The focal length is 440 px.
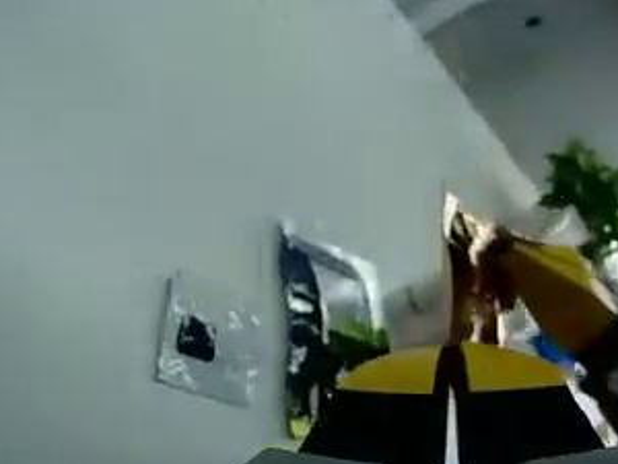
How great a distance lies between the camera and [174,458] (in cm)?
18.5

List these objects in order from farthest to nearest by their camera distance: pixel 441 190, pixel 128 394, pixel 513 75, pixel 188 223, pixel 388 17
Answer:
pixel 513 75, pixel 388 17, pixel 441 190, pixel 188 223, pixel 128 394

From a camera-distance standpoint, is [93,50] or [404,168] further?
[404,168]

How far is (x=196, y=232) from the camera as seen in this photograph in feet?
0.864

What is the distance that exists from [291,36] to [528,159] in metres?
2.429

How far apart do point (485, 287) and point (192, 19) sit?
1.061 ft

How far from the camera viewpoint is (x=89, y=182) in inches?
8.47

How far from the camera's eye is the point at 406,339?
0.365m

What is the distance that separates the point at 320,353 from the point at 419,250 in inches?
9.64

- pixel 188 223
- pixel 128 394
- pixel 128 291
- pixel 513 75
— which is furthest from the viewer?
pixel 513 75

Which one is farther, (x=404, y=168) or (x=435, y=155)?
(x=435, y=155)

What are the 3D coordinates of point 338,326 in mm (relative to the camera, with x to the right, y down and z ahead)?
(20, 70, 319)

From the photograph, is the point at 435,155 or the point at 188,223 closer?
the point at 188,223

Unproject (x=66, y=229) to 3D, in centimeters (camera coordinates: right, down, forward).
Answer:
(-12.3, 0.4, 19.5)

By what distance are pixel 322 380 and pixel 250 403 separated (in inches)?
2.42

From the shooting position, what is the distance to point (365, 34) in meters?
0.707

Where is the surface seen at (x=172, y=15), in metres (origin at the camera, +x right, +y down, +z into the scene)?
(-0.123, -0.166, 0.316)

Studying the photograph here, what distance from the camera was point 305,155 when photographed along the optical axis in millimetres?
397

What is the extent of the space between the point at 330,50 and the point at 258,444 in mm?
483

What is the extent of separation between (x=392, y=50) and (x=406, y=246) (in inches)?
19.88

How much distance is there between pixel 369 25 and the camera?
2.461ft

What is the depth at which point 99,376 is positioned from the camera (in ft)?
0.587

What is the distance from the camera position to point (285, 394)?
0.256 m
